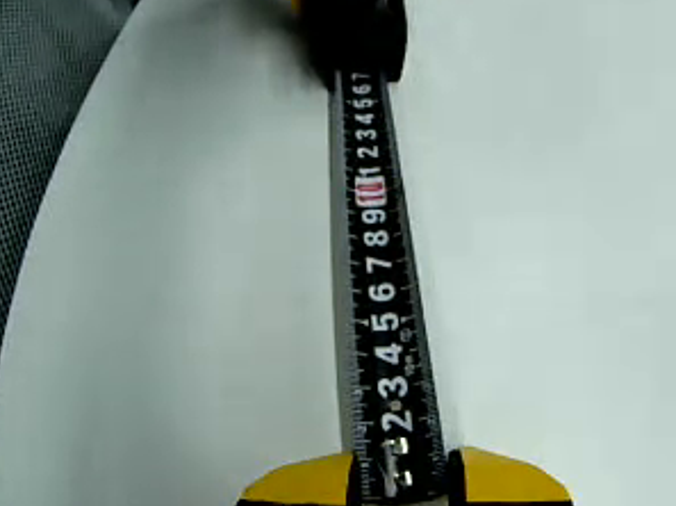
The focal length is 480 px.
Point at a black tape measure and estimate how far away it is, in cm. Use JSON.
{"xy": [397, 445], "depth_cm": 11.7}
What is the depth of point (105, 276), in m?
0.16
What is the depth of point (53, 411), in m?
0.13
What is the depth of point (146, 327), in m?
0.15
